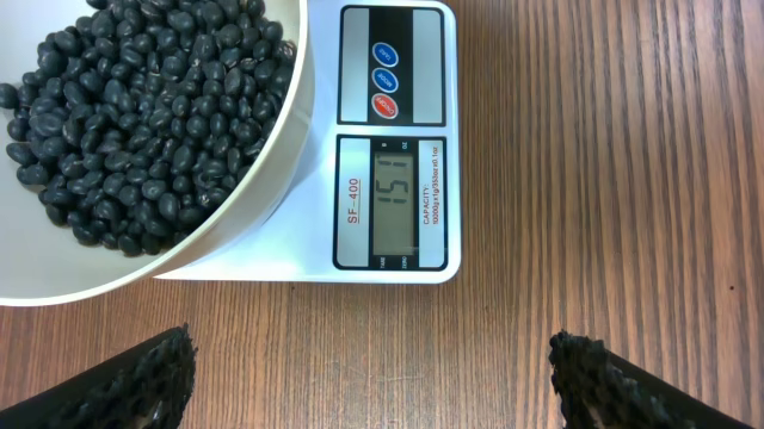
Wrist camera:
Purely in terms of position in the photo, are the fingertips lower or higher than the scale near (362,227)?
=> The fingertips are lower in the photo.
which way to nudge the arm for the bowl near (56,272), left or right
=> My answer: left.
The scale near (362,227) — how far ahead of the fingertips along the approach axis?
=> 98 mm ahead.
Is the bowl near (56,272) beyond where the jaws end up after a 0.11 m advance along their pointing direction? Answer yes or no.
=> No.
